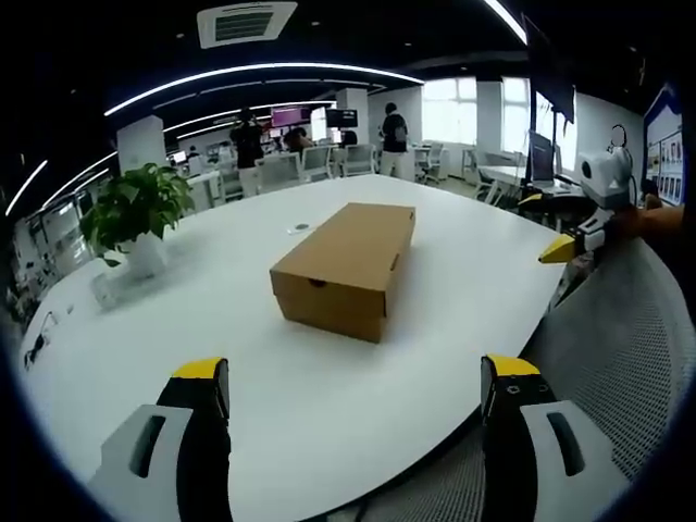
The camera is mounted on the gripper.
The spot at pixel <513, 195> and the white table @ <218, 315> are 9.4 feet apart.
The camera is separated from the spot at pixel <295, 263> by 1.0 feet.
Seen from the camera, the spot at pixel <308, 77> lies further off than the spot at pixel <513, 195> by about 7.2 feet.
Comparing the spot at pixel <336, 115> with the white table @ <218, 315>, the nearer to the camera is the white table @ <218, 315>.
